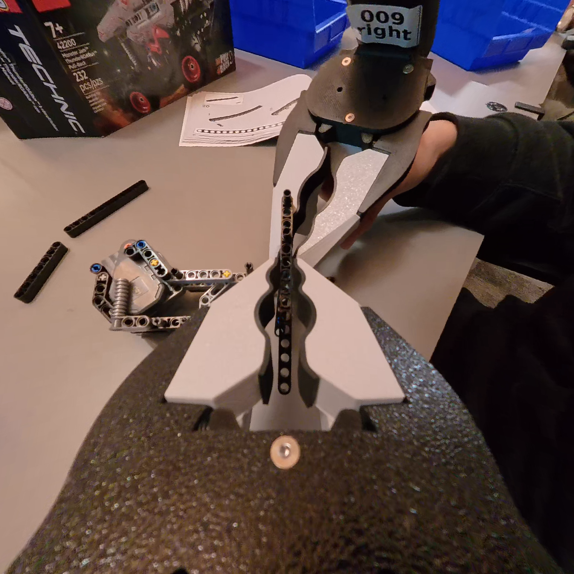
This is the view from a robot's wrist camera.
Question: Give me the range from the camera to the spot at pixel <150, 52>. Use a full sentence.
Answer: The estimated depth of the spot at pixel <150, 52> from the camera is 292 mm.

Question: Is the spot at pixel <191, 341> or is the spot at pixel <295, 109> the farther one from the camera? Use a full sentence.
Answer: Looking at the spot at pixel <191, 341> and the spot at pixel <295, 109>, the one further back is the spot at pixel <295, 109>.

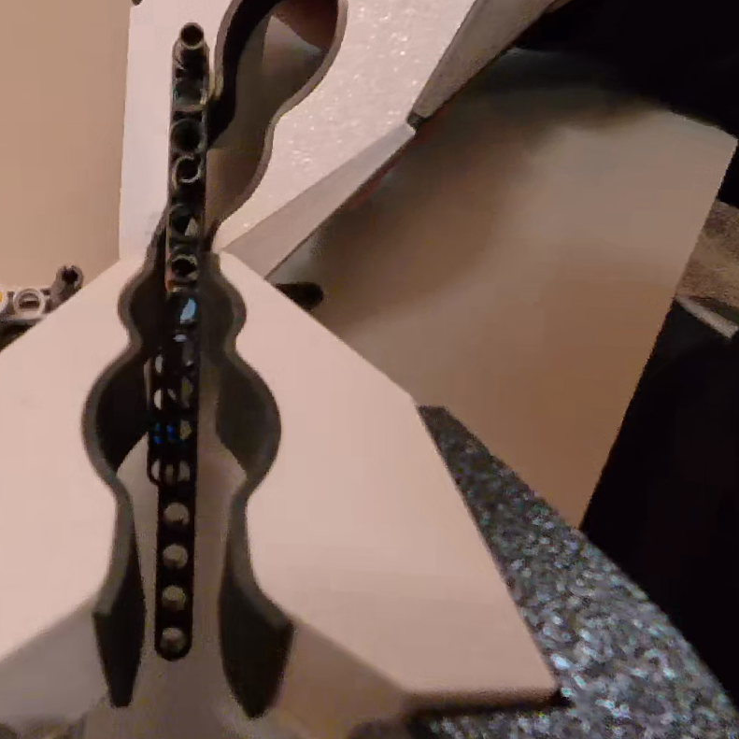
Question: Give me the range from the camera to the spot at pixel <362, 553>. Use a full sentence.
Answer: The estimated depth of the spot at pixel <362, 553> from the camera is 79 mm.

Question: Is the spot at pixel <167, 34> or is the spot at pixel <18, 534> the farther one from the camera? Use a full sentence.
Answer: Looking at the spot at pixel <167, 34> and the spot at pixel <18, 534>, the one further back is the spot at pixel <167, 34>.

